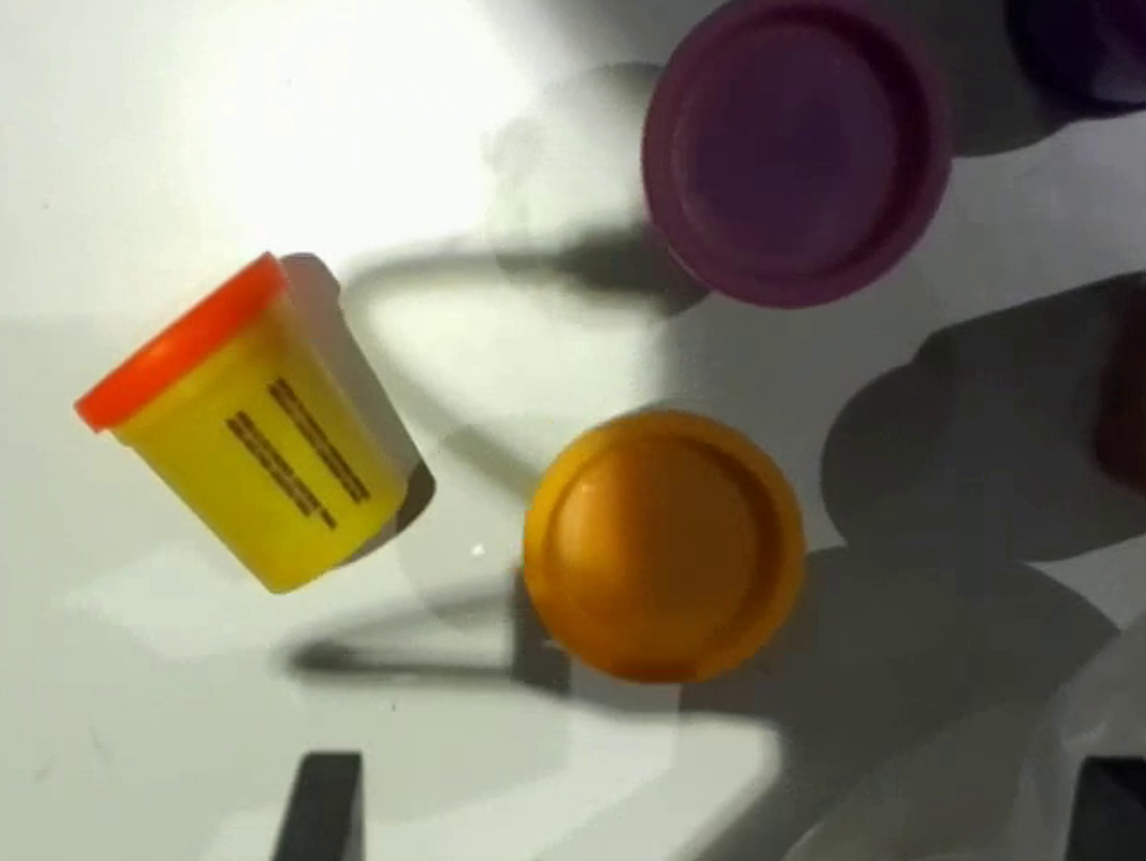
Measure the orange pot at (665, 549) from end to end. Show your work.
True span ≈ 5.1 cm
Edge pixels: (523, 546), (803, 546)
Apparent span = 803 - 523 = 280 px
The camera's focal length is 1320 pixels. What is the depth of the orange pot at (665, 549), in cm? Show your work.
Depth = focal length · true span / apparent span = 1320 · 5.1 / 280 = 24.0 cm
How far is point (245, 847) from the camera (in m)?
0.33
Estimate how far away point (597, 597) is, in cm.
24.8
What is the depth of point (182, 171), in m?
0.28
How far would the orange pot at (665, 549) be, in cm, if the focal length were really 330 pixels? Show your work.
Depth = focal length · true span / apparent span = 330 · 5.1 / 280 = 6.0 cm
